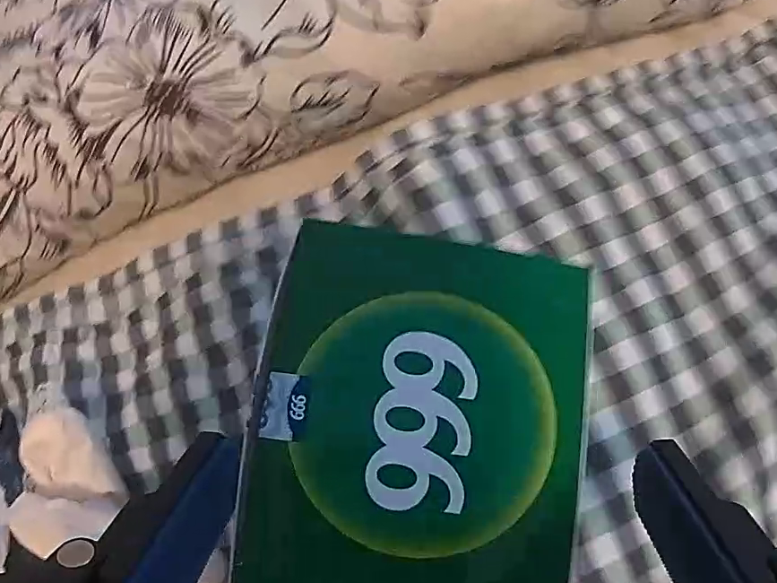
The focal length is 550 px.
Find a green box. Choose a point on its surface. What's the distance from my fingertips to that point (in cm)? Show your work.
Where the fingertips would meet: at (444, 440), depth ≈ 12.9 cm
Green box: at (411, 462), depth ≈ 11.0 cm
Forward = object depth − fingertip depth = 11.0 − 12.9 = -1.9 cm
Right of the fingertips ≈ -0.7 cm
Down from the fingertips ≈ 0.0 cm
Total distance = √(forward² + right² + down²) = √((-1.9)² + (-0.7)² + 0.0²) = 2.0 cm
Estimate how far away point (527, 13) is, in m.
0.224
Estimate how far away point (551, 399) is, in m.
0.117
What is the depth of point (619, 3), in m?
0.231
